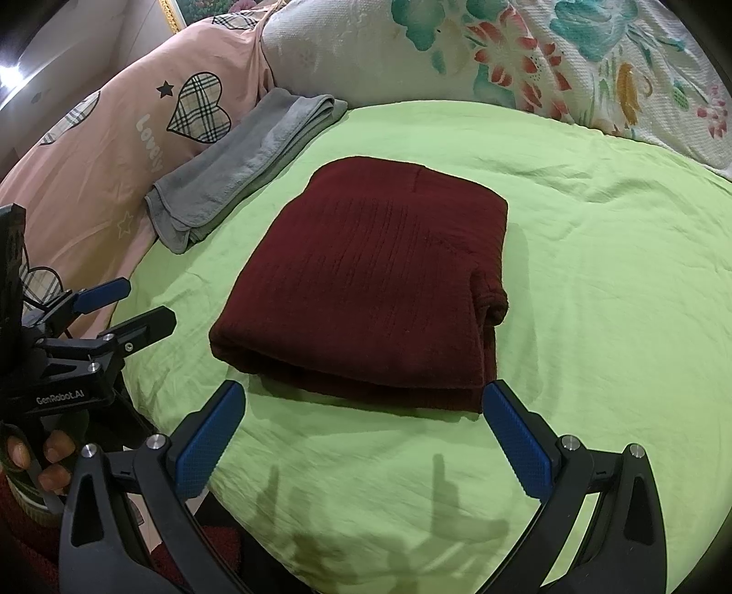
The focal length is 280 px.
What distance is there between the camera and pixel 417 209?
23.0 cm

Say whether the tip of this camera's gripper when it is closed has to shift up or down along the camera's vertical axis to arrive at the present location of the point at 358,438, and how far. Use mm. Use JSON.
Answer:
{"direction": "down", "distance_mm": 61}

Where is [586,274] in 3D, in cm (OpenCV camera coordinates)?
(21.8, -2.9, 21.0)

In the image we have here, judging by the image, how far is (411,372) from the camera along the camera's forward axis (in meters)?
0.16

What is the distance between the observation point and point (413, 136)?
0.41 m

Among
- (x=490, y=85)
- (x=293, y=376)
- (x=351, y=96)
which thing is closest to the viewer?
(x=293, y=376)

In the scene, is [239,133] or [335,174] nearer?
[335,174]

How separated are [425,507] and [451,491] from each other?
0.02 meters

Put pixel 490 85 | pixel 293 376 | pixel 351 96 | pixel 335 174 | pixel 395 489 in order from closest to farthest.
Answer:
1. pixel 395 489
2. pixel 293 376
3. pixel 335 174
4. pixel 490 85
5. pixel 351 96

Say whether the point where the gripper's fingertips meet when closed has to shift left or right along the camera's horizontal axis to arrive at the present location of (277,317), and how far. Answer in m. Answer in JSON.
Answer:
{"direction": "left", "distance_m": 0.059}

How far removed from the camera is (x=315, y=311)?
187 mm

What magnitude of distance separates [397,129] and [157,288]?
19.82 inches

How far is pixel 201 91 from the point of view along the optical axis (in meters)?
0.44

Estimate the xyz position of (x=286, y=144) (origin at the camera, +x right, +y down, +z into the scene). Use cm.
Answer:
(-15.2, -32.1, 48.6)

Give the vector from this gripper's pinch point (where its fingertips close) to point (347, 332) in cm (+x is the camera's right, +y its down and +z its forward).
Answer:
(-1.0, -1.9, 4.8)

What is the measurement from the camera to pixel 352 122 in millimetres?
507

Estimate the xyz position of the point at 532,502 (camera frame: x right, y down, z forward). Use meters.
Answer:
(0.112, 0.131, 0.126)

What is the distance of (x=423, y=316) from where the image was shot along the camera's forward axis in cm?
17.0

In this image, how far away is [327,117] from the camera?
518mm

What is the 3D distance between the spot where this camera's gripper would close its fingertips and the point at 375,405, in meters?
0.08

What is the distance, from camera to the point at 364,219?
22.8 centimetres

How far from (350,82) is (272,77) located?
0.26 metres

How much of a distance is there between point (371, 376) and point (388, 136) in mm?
435

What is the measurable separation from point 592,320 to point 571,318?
22 millimetres

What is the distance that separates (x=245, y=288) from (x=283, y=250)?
0.147 ft

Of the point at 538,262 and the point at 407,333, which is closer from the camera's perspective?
the point at 407,333

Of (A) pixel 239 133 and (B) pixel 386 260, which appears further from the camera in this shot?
(A) pixel 239 133
